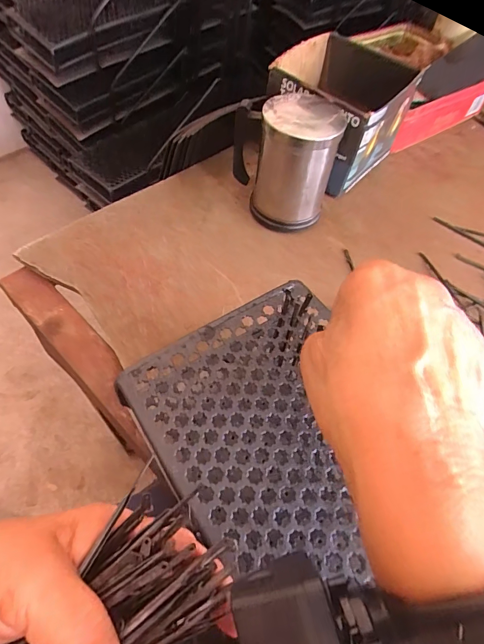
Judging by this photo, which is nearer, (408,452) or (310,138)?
(408,452)

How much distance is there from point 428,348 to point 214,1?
1003mm

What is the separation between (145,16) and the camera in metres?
0.77

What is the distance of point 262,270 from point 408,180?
218 mm

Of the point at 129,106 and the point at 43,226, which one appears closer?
the point at 129,106

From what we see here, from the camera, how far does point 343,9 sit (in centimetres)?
91.1

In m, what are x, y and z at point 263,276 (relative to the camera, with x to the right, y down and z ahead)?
(0.029, -0.060, 0.508)

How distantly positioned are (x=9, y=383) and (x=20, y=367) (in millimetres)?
45

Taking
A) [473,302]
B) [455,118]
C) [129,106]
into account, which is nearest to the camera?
[473,302]

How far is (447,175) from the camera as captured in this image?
0.51m

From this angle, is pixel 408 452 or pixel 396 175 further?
pixel 396 175

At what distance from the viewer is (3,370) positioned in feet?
3.10

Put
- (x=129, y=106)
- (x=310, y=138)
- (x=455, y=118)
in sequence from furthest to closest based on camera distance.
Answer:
(x=129, y=106) > (x=455, y=118) > (x=310, y=138)

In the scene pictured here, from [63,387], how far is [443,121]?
0.94m

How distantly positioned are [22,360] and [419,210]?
93.5 centimetres

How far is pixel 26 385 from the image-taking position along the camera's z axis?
3.065 feet

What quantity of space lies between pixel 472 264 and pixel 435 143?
9.47 inches

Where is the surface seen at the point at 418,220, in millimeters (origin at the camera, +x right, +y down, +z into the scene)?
(206, -119, 449)

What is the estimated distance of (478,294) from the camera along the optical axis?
1.297 feet

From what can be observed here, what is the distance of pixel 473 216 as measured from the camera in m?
0.46

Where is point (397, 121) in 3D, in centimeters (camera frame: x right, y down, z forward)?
(18.5, -23.9, 45.8)

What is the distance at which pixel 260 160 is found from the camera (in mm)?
398

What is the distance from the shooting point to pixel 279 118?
35.3cm
